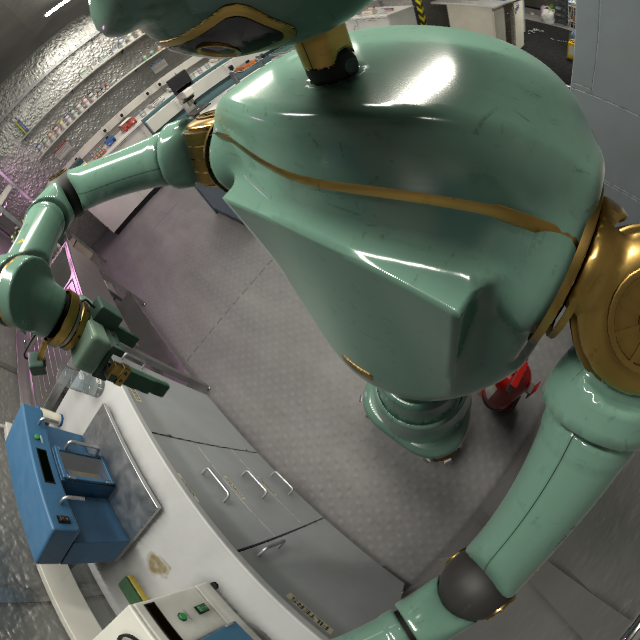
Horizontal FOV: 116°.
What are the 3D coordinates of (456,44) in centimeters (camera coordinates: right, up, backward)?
(10.0, 20.1, -15.4)

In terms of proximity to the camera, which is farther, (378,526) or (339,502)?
(339,502)

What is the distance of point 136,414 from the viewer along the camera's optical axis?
84.0 cm

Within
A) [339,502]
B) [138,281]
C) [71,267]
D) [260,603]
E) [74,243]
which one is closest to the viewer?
[260,603]

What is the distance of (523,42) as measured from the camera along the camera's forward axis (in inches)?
104.52

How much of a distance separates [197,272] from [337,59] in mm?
2397

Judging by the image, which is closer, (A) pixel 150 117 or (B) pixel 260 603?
(B) pixel 260 603

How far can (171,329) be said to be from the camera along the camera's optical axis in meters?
2.165

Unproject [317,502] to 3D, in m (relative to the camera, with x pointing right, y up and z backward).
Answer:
(-0.012, -0.876, -1.349)

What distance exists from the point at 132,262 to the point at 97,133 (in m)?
1.846

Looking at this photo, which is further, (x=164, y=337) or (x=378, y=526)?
(x=164, y=337)

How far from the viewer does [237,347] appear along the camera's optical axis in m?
1.894

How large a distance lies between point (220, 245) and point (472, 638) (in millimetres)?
2618

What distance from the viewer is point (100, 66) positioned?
2.198 metres

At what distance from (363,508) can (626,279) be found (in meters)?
1.466

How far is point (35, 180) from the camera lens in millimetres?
2416

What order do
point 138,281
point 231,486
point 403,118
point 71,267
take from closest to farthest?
point 403,118, point 231,486, point 71,267, point 138,281

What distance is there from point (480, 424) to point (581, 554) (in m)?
1.035

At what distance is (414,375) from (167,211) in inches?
133.20

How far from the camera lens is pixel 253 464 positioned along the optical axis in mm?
1274

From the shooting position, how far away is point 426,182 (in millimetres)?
156

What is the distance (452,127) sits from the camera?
0.125m

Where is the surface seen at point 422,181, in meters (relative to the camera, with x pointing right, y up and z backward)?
(0.057, 0.076, -0.157)
